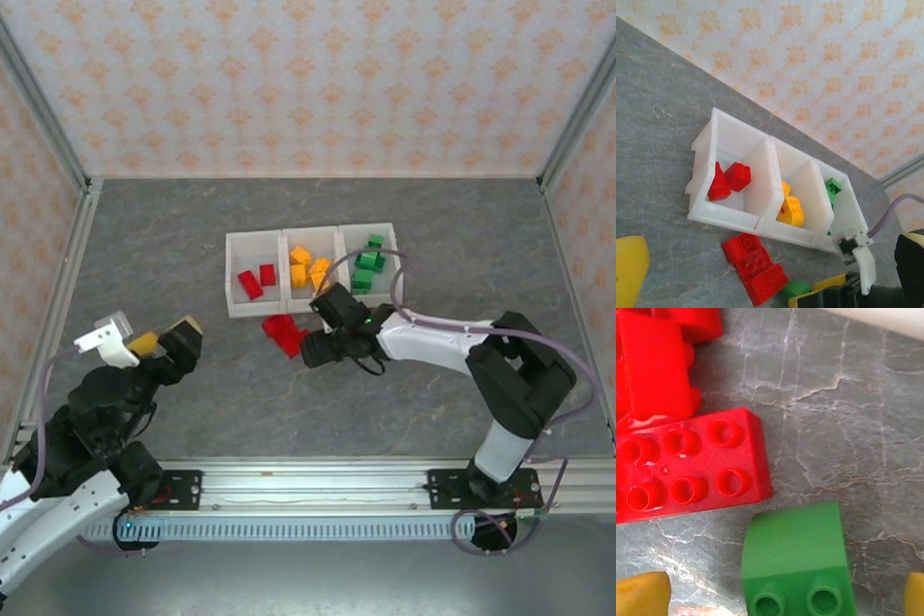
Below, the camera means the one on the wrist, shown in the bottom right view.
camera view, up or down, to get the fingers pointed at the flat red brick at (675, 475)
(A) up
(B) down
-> (A) up
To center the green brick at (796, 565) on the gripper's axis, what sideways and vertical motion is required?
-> 0.1 inches to the right, 0.4 inches up
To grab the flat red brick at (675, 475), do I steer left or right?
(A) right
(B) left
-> (B) left
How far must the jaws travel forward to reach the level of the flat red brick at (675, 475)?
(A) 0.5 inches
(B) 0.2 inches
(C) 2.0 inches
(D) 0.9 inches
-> (D) 0.9 inches
